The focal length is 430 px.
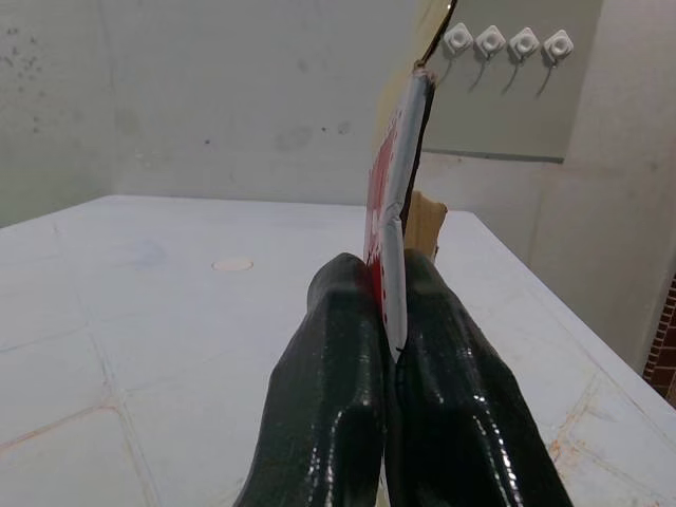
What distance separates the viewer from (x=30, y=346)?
326mm

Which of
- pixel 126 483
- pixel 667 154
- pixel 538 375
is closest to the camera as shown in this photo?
pixel 126 483

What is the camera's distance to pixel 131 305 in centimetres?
40.0

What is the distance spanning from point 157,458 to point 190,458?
0.017 m

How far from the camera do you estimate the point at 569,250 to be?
2.920 feet

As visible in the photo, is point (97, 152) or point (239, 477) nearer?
point (239, 477)

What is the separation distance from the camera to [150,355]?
322 millimetres

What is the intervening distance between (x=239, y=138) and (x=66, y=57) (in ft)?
1.232

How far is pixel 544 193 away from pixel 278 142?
0.553 m

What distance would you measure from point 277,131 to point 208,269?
0.458 metres

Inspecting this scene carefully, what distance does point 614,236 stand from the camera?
0.879 m

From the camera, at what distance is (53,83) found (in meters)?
0.860

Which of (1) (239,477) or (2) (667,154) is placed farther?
(2) (667,154)

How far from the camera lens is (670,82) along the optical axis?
0.796 meters

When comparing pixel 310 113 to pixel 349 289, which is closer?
pixel 349 289

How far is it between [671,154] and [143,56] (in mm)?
1066

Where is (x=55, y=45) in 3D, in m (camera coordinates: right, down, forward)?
(-0.560, -0.404, 0.846)

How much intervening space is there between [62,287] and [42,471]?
260 millimetres

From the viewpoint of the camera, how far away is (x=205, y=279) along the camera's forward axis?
18.54 inches

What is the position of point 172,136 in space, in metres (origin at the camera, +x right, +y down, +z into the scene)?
(-0.340, -0.232, 0.879)

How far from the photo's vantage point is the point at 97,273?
0.475 metres

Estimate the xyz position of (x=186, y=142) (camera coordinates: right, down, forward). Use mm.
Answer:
(-312, -221, 881)

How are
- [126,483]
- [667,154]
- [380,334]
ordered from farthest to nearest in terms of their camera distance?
[667,154]
[126,483]
[380,334]
